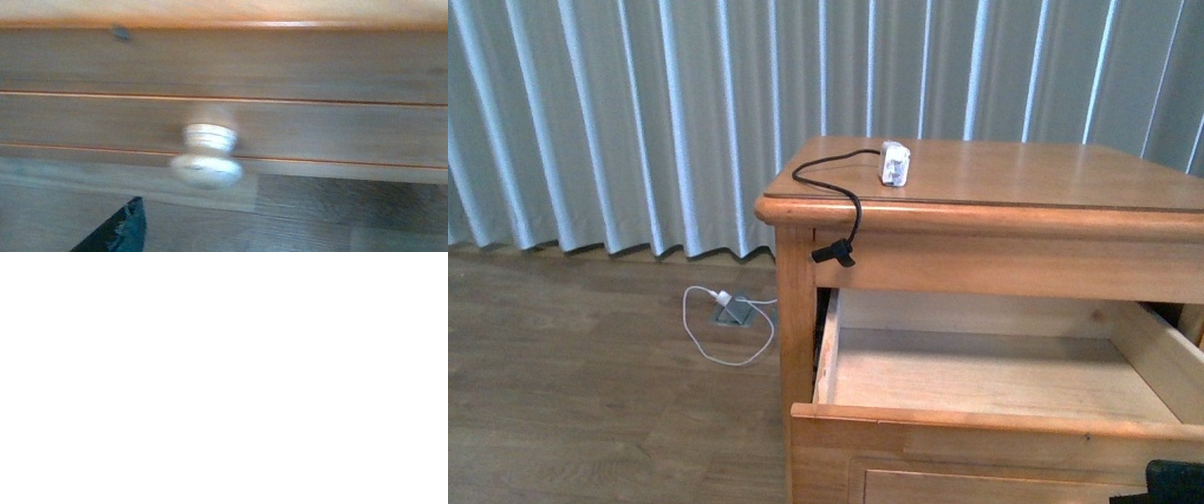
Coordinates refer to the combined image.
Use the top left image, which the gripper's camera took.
- how much further forward from fingertips to the knob seen at x=208, y=154
[a] 4 centimeters [b] 3 centimeters
- a
- Need to know: does aligning with the knob seen at x=208, y=154 require a leftward move of the jaws?
[a] Yes [b] No
- a
